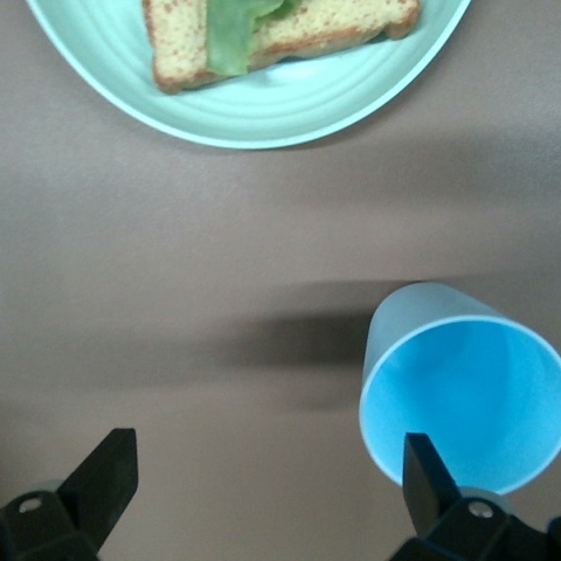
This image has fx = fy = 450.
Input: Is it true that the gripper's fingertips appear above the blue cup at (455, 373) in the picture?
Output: Nope.
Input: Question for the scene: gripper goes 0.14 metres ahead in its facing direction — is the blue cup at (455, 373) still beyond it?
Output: Nope.
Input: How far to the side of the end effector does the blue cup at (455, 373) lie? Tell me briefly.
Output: Looks like 0.092 metres to the right.
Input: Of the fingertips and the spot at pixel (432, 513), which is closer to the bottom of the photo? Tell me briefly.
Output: The spot at pixel (432, 513) is closer to the bottom edge than the fingertips.
